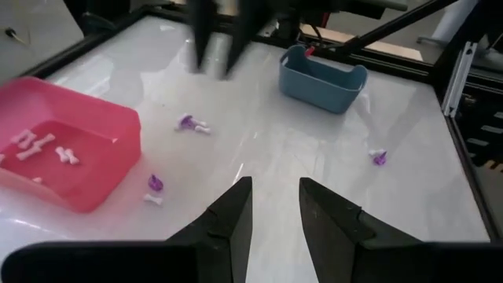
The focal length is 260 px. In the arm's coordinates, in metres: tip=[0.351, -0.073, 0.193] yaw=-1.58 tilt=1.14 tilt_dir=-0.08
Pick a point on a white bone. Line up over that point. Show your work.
White bone: at (151, 199)
Where the gripper would land: below the image
Error right in the image ≈ -0.108 m
Error up in the image ≈ 0.105 m
Image right, in the arm's axes = (cos(yaw), sin(yaw)) = (cos(-1.58), sin(-1.58)) = (-0.009, -1.000)
Image up, in the arm's axes = (-sin(yaw), cos(yaw)) = (1.000, -0.009)
Move = error right × image right + error up × image up = -0.108 × (-0.009, -1.000) + 0.105 × (1.000, -0.009) = (0.106, 0.107) m
New position = tip + move = (0.351, -0.073) + (0.106, 0.107) = (0.457, 0.034) m
Length of the move = √(0.106² + 0.107²) = 0.151 m
Lined up already (within 0.02 m)? 0.151 ≥ 0.02, so no
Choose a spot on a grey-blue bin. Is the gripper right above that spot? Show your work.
Grey-blue bin: at (327, 86)
Where the gripper would land: below the image
Error right in the image ≈ 0.131 m
Error up in the image ≈ 0.304 m
Image right, in the arm's axes = (cos(yaw), sin(yaw)) = (cos(-1.58), sin(-1.58)) = (-0.009, -1.000)
Image up, in the arm's axes = (-sin(yaw), cos(yaw)) = (1.000, -0.009)
Move = error right × image right + error up × image up = 0.131 × (-0.009, -1.000) + 0.304 × (1.000, -0.009) = (0.303, -0.134) m
New position = tip + move = (0.351, -0.073) + (0.303, -0.134) = (0.654, -0.207) m
Length of the move = √(0.303² + (-0.134)²) = 0.331 m
Lined up (within 0.02 m)? 0.331 ≥ 0.02, so no
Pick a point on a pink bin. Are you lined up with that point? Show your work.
Pink bin: at (95, 126)
Where the gripper would land: below the image
Error right in the image ≈ -0.211 m
Error up in the image ≈ 0.204 m
Image right, in the arm's axes = (cos(yaw), sin(yaw)) = (cos(-1.58), sin(-1.58)) = (-0.009, -1.000)
Image up, in the arm's axes = (-sin(yaw), cos(yaw)) = (1.000, -0.009)
Move = error right × image right + error up × image up = -0.211 × (-0.009, -1.000) + 0.204 × (1.000, -0.009) = (0.206, 0.209) m
New position = tip + move = (0.351, -0.073) + (0.206, 0.209) = (0.557, 0.136) m
Length of the move = √(0.206² + 0.209²) = 0.293 m
Lined up (within 0.02 m)? 0.293 ≥ 0.02, so no
